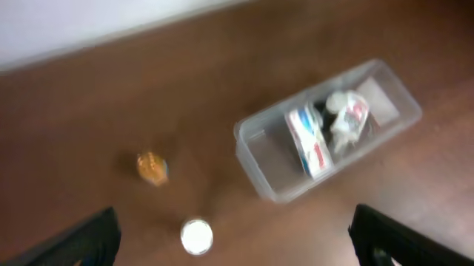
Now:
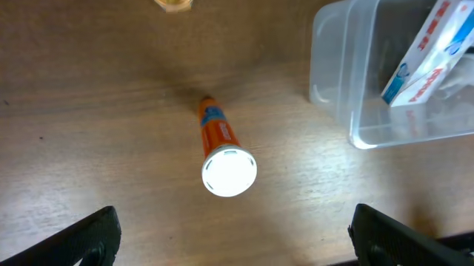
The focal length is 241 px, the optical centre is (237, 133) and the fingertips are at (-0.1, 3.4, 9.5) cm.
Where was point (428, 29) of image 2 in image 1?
[291, 128]
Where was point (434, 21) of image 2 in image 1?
[289, 123]
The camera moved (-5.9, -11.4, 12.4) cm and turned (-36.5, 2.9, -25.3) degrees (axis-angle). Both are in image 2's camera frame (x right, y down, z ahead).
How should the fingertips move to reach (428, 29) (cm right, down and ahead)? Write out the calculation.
Same point in image 1: (291, 128)
Lens distortion: small
Corrected for the turn = (291, 128) rotated by (36.5, -2.9, 25.3) degrees = (324, -16)
Parallax in x = 324 − 428 = -104 px
Pixels from centre = 324 − 237 = 87 px
Depth = (focal length × move right − pixels from centre × move ahead) / parallax = (241 × (-5.9) − 87 × 12.4) / (-104) = (-1421.9 − 1078.8) / (-104) = -2500.7 / (-104) = 24.0 cm
Right of the camera ≈ 19.3 cm
Down from the camera ≈ -10.6 cm
From the fingertips = (right, down, depth) − fingertips = (19.3, -10.6, 24.0) − (-0.1, 3.4, 9.5) = (19.4, -14.0, 14.5) cm
Would closing now pinch that exact spot? no
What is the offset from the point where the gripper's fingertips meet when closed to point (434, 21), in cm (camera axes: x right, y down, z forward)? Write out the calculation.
Same point in image 1: (289, 123)
Lens distortion: small
Corrected for the turn = (289, 123) rotated by (36.5, -2.9, 25.3) degrees = (325, -23)
Parallax in x = 325 − 434 = -109 px
Pixels from centre = 325 − 237 = 88 px
Depth = (focal length × move right − pixels from centre × move ahead) / parallax = (241 × (-5.9) − 88 × 12.4) / (-109) = (-1421.9 − 1091.2) / (-109) = -2513.1 / (-109) = 23.1 cm
Right of the camera ≈ 19.1 cm
Down from the camera ≈ -10.8 cm
From the fingertips = (right, down, depth) − fingertips = (19.1, -10.8, 23.1) − (-0.1, 3.4, 9.5) = (19.2, -14.2, 13.6) cm
Would closing now pinch that exact spot? no
